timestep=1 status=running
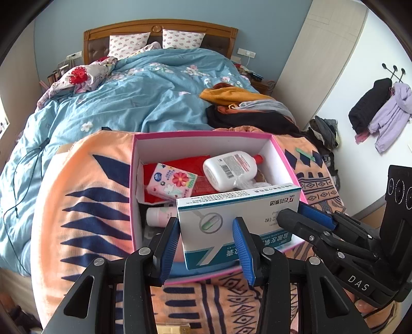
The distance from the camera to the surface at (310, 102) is 55.3 in.
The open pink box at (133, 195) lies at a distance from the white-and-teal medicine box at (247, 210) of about 6.7 in.
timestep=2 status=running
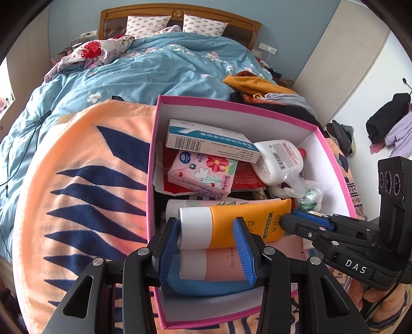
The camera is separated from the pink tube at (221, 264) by 5.4 in.
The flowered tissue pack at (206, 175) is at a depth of 7.1 in.
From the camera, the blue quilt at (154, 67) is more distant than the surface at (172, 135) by 14.8 in.
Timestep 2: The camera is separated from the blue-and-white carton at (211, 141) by 7.0 in.
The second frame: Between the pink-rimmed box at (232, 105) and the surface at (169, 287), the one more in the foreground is the surface at (169, 287).
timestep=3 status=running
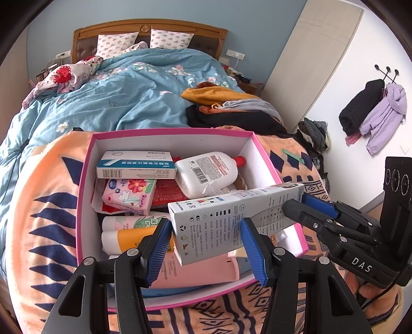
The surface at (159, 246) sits 3.4 in from the camera.
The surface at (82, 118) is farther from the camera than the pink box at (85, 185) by 9.3 in.
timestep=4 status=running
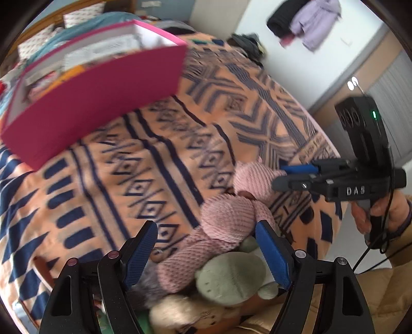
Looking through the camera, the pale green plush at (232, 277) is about 4.3 in away.
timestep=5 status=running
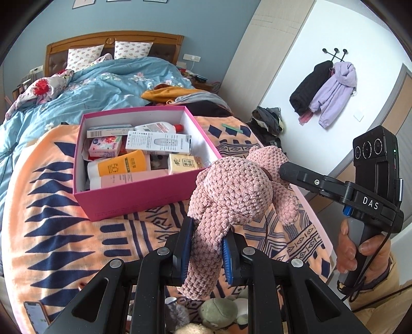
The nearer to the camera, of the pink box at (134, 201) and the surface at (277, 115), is the pink box at (134, 201).
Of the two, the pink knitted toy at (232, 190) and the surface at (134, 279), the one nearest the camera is the surface at (134, 279).
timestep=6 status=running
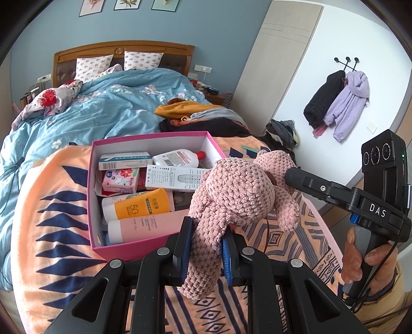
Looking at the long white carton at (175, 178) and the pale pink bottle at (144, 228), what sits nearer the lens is the pale pink bottle.
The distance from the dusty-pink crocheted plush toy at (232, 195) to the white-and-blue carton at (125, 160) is 10.7 in.
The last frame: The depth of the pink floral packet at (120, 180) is 11.1 in.
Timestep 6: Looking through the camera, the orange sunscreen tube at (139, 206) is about 10.4 in away.
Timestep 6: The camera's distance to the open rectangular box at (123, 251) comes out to 7.6 in.
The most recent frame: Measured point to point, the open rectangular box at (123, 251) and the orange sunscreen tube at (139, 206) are 3.6 in apart.
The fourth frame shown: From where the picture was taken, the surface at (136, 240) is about 3.3 in away.
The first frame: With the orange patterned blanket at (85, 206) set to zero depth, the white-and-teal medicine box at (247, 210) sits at -5.3 in.
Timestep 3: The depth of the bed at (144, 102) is 22.8 in.
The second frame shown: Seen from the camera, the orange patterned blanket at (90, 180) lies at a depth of 8.1 in.
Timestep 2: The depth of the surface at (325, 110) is 51.5 in.
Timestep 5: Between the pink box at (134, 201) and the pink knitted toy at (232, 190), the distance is 8.9 in.
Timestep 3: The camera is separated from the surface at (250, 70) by 67.6 in.
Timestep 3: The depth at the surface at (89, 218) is 6.6 in.
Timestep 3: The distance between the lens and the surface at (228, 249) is 4.8 in.
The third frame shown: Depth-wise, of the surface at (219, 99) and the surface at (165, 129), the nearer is the surface at (165, 129).
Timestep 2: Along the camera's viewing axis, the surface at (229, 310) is 4.1 in out.
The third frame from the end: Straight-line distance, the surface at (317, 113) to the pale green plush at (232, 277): 61.7 in.
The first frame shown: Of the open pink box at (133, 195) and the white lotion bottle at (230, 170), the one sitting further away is the white lotion bottle.
